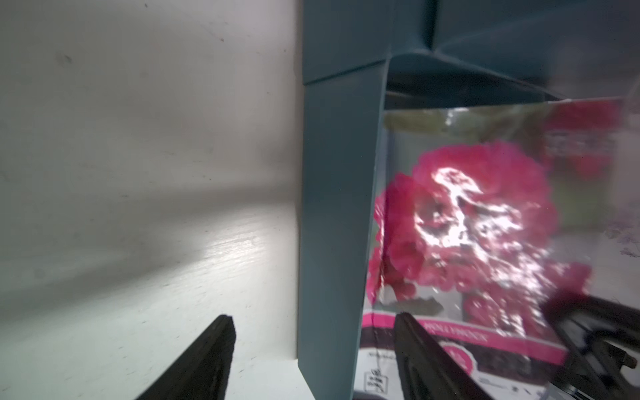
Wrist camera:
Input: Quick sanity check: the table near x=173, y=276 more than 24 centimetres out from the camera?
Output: nope
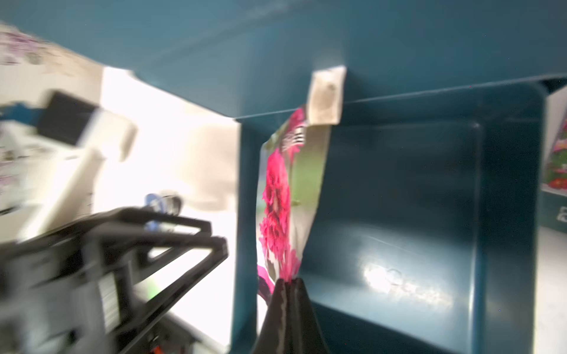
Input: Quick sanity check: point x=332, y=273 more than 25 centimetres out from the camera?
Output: nope
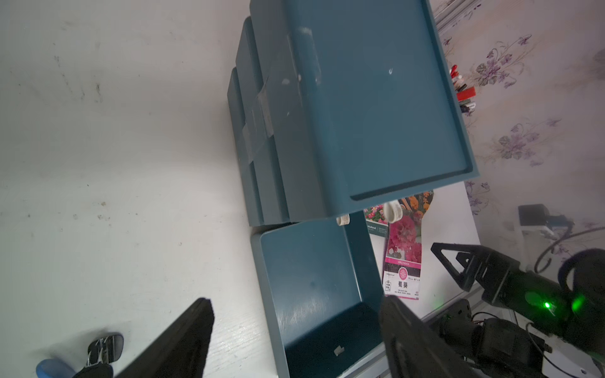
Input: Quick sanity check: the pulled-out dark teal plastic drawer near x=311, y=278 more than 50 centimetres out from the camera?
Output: nope
